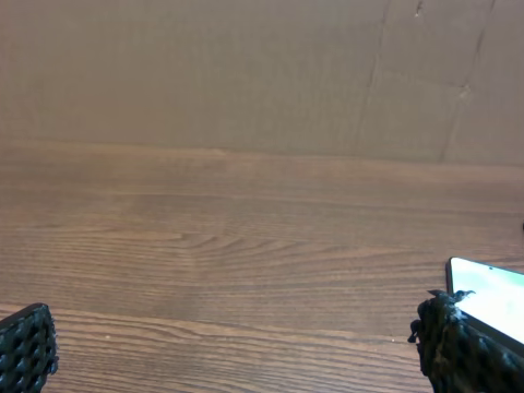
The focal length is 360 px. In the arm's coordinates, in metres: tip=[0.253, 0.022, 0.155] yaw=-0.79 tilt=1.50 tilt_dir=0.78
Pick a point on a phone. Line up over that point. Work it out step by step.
Phone: pixel (505, 304)
Where the gripper would land: below the image
Gap right in the image ≈ 0.256 m
Gap up in the image ≈ 0.160 m
Image right, in the arm's axes = (cos(yaw), sin(yaw)) = (cos(-0.79), sin(-0.79)) = (0.704, -0.710)
Image up, in the arm's axes = (-sin(yaw), cos(yaw)) = (0.710, 0.704)
Move = gap right · image right + gap up · image up = 0.256 · (0.704, -0.710) + 0.160 · (0.710, 0.704) = (0.294, -0.069) m
Target = tip + move = (0.253, 0.022) + (0.294, -0.069) = (0.547, -0.047) m
Distance to move = √(0.294² + (-0.069)²) = 0.302 m
Lined up to begin with (within 0.02 m)? 0.302 ≥ 0.02, so no
